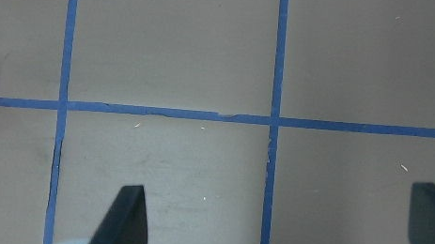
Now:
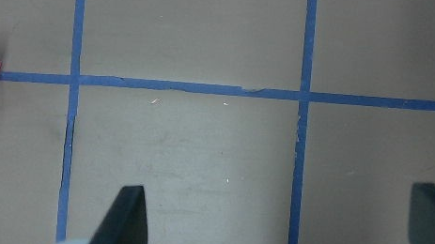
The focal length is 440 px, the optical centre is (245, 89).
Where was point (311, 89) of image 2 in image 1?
[280, 115]
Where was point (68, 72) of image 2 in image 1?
[56, 98]
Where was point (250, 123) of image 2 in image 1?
[225, 146]
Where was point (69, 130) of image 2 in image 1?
[57, 153]
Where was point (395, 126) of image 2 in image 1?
[355, 148]
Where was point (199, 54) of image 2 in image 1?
[179, 83]
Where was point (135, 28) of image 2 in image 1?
[120, 58]
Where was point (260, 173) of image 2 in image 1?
[234, 191]
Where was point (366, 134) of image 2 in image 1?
[330, 156]
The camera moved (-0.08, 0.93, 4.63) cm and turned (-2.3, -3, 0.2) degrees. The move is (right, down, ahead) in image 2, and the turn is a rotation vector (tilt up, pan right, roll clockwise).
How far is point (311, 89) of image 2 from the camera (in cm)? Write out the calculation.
Match in image 1: (280, 115)
Lens distortion: small
With the camera's turn undone = (280, 115) rotated by (2.3, 3, -0.2) degrees = (303, 97)
Parallax in x = 303 − 311 = -8 px, too small to triangulate
Depth by eye ≈ 44.2 cm
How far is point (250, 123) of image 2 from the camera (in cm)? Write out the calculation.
Match in image 1: (225, 146)
Lens distortion: small
With the camera's turn undone = (225, 146) rotated by (2.3, 3, -0.2) degrees = (248, 128)
Parallax in y = 128 − 123 = 5 px, too small to triangulate
Depth by eye ≈ 44.6 cm
